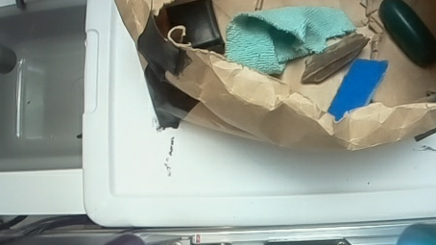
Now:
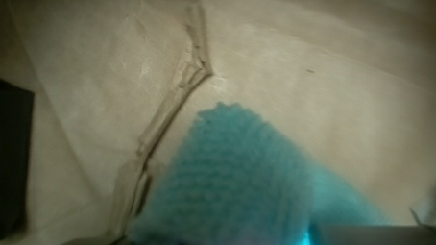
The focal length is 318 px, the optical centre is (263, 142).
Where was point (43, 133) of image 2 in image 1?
[222, 21]
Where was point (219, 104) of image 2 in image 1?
out of view
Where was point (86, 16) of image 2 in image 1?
out of view
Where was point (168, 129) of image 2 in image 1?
[262, 5]
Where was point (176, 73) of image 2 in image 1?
out of view
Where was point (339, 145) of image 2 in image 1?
out of view
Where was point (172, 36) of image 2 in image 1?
out of view
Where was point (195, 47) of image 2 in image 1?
out of view
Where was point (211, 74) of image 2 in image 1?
out of view
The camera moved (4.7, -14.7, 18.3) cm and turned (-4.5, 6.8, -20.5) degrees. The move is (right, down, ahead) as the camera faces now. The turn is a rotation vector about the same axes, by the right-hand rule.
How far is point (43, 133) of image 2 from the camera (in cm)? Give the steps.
In image 1: (222, 21)
Lens distortion: too large to triangulate
Estimated depth ~ 10.2 cm
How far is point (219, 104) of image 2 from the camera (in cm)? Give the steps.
In image 1: out of view, so can't triangulate
Estimated depth ~ 10.7 cm
